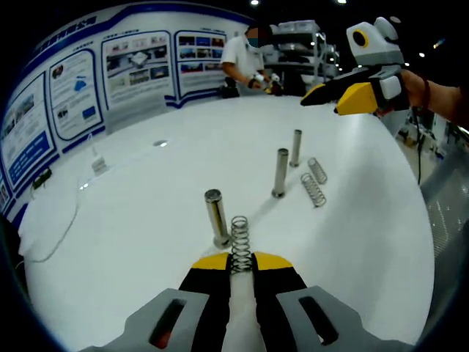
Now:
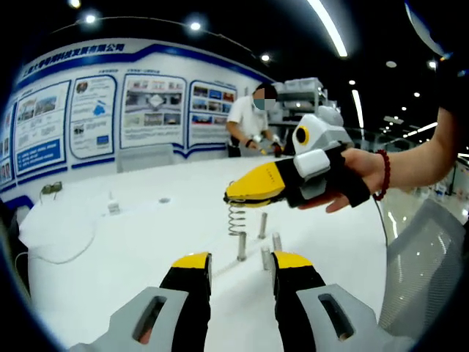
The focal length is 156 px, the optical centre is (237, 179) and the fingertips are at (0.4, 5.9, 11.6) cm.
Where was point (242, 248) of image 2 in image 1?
[281, 176]
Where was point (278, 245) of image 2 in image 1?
[318, 173]
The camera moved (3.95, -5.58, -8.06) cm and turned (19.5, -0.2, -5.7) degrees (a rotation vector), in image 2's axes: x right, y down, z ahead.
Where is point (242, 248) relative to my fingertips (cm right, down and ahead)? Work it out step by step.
In image 1: (281, 176)
Lens distortion: small
Corrected for the turn = (281, 176) rotated by (-19.5, 0.2, 5.7) degrees = (282, 236)
Parallax in x = 282 - 242 = 40 px
Pixels from centre = 282 - 237 = 45 px
Depth = (focal length × move right - pixels from centre × move ahead) / parallax = (156 × 3.95 - 45 × (-8.06)) / 40 = (616.2 - (-362.7)) / 40 = 978.9 / 40 = 24.5 cm
Right of the camera ≈ 0.9 cm
Down from the camera ≈ 11.5 cm
Offset = (right, down, depth) - fingertips = (0.9, 11.5, 24.5) - (0.4, 5.9, 11.6) = (0.5, 5.6, 12.9) cm
Would closing now pinch that exact spot? no
